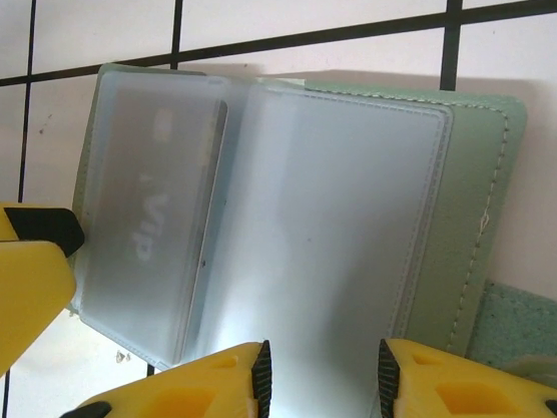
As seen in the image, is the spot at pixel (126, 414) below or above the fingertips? below
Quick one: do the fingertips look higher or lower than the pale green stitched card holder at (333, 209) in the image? lower
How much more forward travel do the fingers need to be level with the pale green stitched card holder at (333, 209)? ~1.1 inches
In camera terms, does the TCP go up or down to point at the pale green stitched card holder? up
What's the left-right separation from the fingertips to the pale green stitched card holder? 0.1 inches to the right
